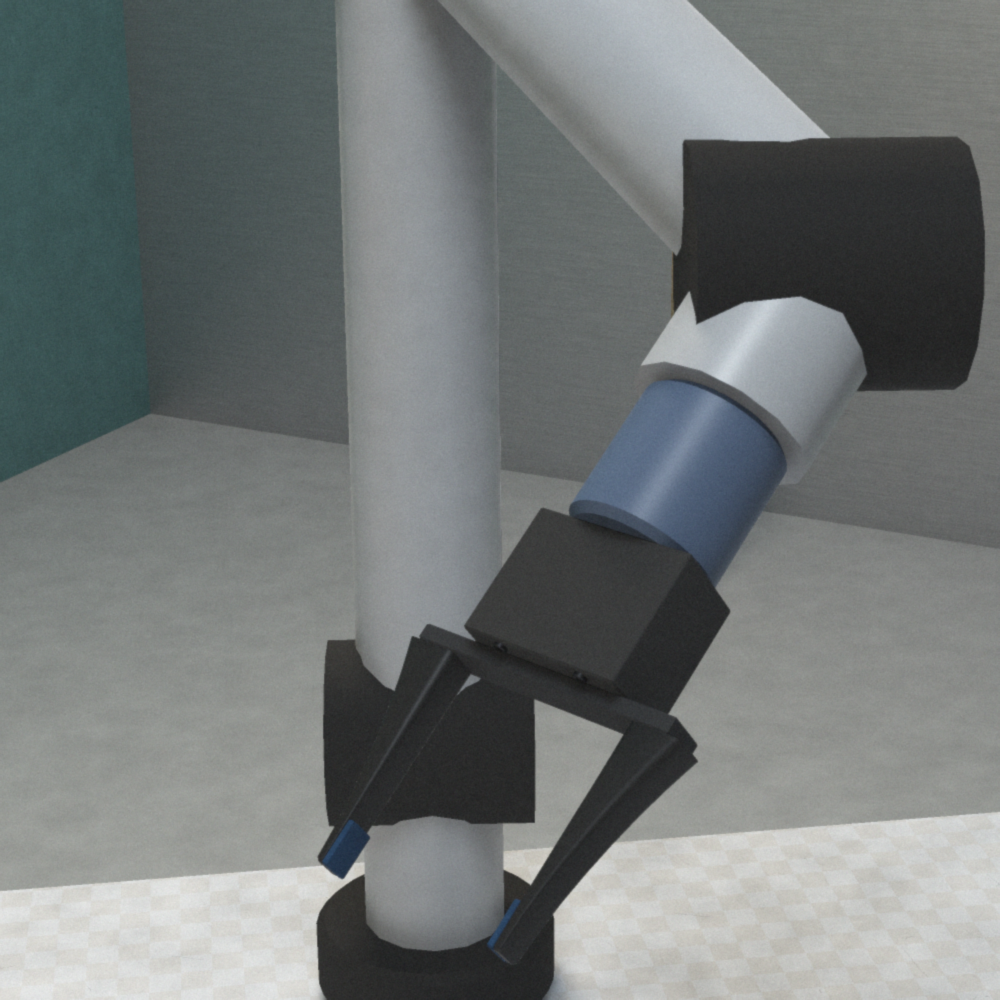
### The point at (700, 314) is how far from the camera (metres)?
It's roughly 0.71 metres from the lens.

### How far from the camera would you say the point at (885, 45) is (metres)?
Estimated at 3.19 metres.

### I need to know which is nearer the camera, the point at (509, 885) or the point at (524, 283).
Closer: the point at (509, 885)

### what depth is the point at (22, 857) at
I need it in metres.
2.47 metres from the camera.

